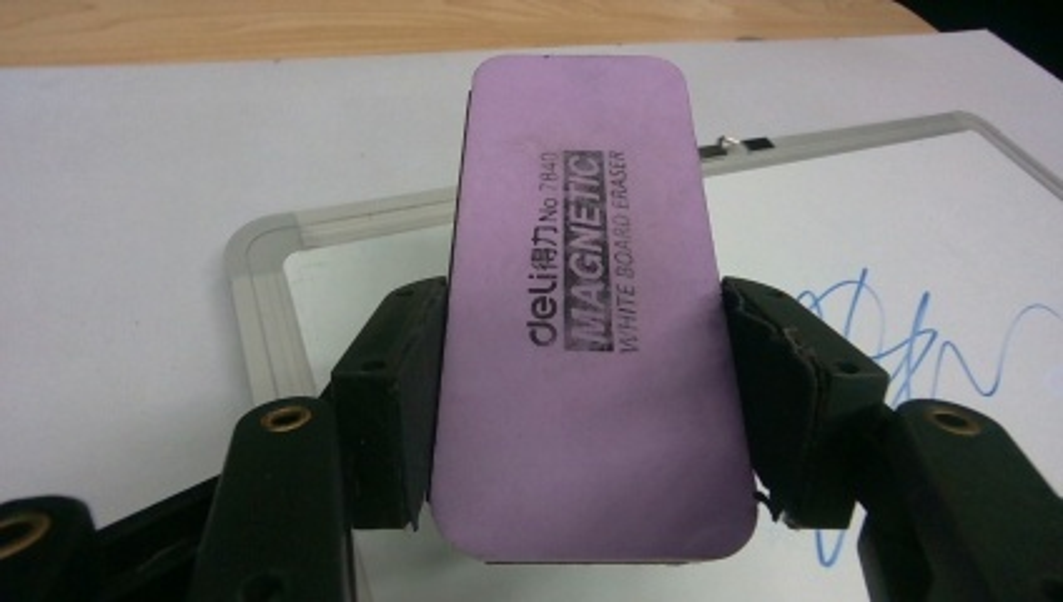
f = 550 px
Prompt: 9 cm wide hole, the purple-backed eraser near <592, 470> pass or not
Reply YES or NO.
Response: YES.

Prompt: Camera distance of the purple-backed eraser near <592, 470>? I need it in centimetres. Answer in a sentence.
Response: The purple-backed eraser near <592, 470> has a depth from the camera of 8.3 cm.

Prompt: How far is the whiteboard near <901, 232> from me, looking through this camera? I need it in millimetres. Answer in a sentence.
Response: The z-distance from the camera to the whiteboard near <901, 232> is 270 mm.

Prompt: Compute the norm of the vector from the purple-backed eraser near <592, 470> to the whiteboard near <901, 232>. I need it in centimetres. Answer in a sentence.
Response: The Euclidean distance from the purple-backed eraser near <592, 470> to the whiteboard near <901, 232> measures 26.4 cm.

